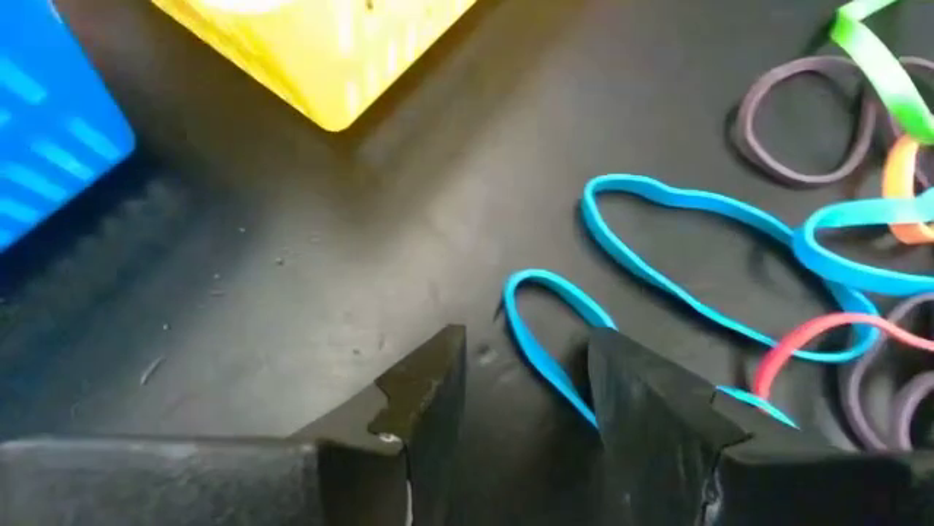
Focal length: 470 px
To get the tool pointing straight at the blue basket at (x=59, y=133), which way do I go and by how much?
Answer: left: 9.3 centimeters, up: 4.9 centimeters
